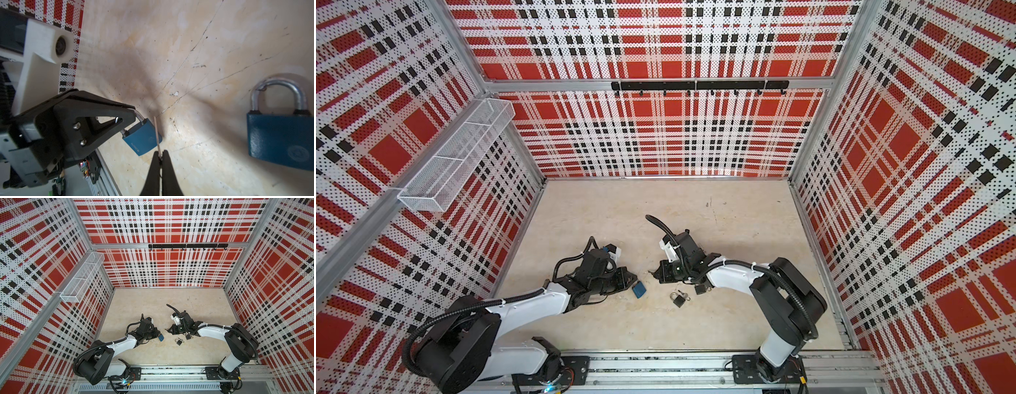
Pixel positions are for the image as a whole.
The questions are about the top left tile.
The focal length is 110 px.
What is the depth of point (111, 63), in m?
0.272
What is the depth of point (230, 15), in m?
0.113
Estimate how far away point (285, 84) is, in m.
0.088
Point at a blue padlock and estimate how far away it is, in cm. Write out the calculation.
Location: (142, 138)
Edges: (128, 145), (151, 123)
Size in pixels = sqrt((151 - 128)**2 + (145 - 123)**2) = 32 px
True size ~ 4.3 cm
Distance from the camera = focal length * true size / size in pixels = 110 * 4.3 / 32 = 14.8 cm
